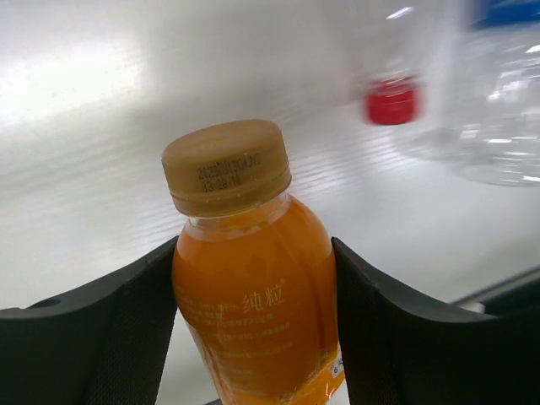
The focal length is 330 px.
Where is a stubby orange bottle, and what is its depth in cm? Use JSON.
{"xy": [253, 286], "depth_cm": 10.5}
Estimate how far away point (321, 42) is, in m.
0.201
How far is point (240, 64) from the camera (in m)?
0.194
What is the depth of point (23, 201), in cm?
19.1
